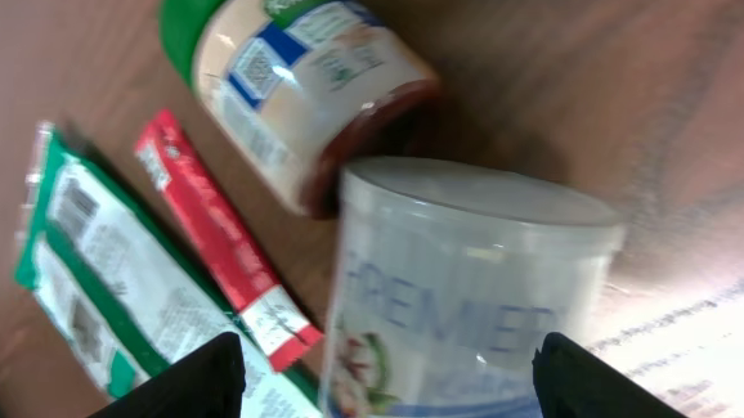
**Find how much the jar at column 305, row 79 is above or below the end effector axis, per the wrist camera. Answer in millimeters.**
54 millimetres up

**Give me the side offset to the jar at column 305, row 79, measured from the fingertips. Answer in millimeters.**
21 millimetres left

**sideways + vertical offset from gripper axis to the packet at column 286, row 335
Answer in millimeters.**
49 millimetres left / 73 millimetres down

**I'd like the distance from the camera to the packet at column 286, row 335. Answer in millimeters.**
204 millimetres

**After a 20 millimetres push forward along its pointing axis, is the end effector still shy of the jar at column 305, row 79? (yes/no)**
yes

